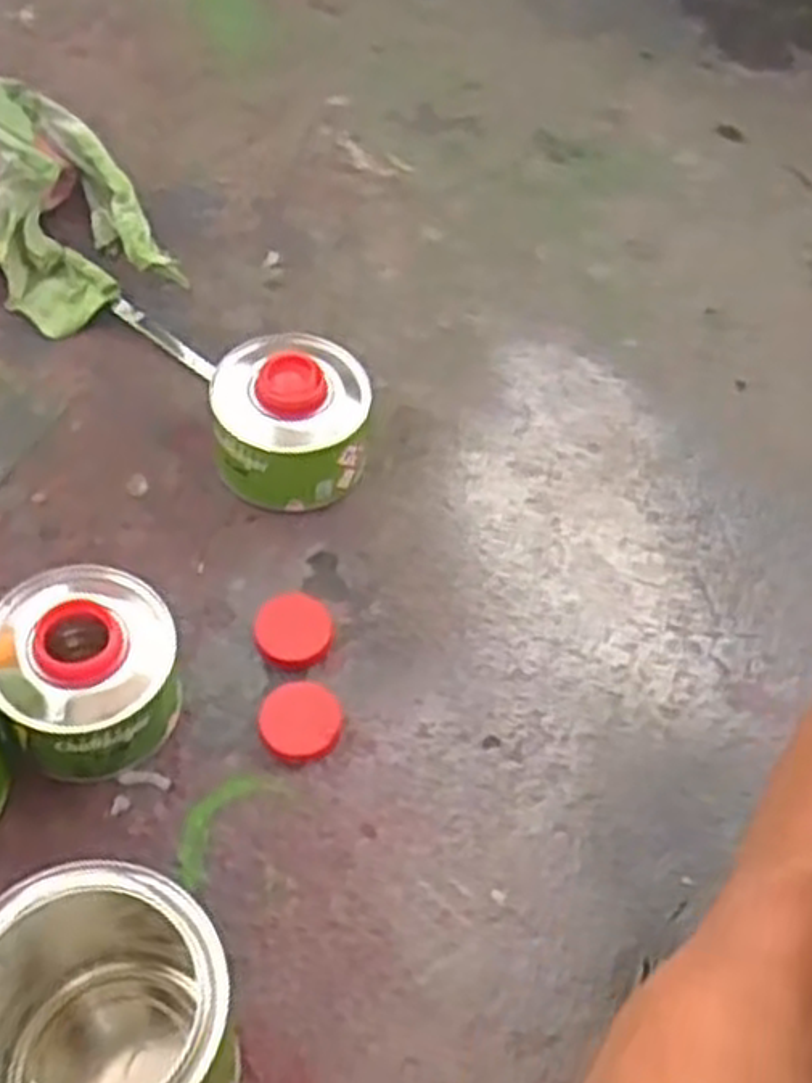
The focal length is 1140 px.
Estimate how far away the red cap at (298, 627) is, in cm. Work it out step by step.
Endpoints: (252, 632), (335, 632)
Real size ≈ 5.0 cm
Size in pixels = 335 − 252 = 83 px
Depth = focal length × real size ÷ size in pixels = 1140 × 5.0 ÷ 83 = 68.7 cm
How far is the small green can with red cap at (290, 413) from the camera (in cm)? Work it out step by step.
Endpoints: (291, 333), (291, 513)
Real size ≈ 11.6 cm
Size in pixels = 513 − 333 = 180 px
Depth = focal length × real size ÷ size in pixels = 1140 × 11.6 ÷ 180 = 73.5 cm
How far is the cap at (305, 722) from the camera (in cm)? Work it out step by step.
Endpoints: (256, 722), (344, 722)
Real size ≈ 5.0 cm
Size in pixels = 344 − 256 = 88 px
Depth = focal length × real size ÷ size in pixels = 1140 × 5.0 ÷ 88 = 64.8 cm
